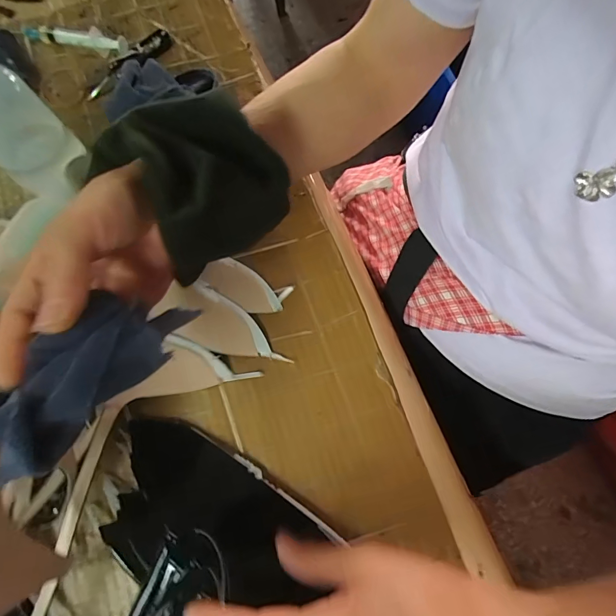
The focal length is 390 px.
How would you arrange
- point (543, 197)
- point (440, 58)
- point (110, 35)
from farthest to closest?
point (110, 35) → point (440, 58) → point (543, 197)

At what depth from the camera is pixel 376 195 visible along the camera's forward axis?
0.41 meters

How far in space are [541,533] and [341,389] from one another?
1.05m

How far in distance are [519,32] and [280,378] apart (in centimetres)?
26.4

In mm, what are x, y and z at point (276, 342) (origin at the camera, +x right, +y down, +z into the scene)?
(-27, 30, 334)

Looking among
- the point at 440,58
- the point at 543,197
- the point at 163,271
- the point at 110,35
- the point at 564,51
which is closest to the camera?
the point at 564,51

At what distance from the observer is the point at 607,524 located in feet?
3.28

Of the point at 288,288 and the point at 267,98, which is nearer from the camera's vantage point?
the point at 267,98

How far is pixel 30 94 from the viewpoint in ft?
0.99

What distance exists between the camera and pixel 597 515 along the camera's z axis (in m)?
0.99

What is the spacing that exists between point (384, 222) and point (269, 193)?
169 mm

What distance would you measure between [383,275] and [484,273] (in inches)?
4.22

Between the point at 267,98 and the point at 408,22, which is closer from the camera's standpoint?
the point at 408,22

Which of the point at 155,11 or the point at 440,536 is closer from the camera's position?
the point at 440,536

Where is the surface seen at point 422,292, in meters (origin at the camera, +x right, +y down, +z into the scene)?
(0.099, -0.013, 0.341)

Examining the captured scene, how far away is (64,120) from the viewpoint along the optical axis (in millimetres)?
380

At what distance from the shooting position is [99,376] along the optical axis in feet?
0.67

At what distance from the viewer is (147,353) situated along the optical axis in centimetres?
21.9

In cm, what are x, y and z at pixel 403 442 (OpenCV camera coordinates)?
(7.6, 10.8, 31.5)

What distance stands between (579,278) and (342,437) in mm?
198

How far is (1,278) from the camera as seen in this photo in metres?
0.24

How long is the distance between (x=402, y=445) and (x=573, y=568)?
109.2cm

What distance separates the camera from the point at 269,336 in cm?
33.6
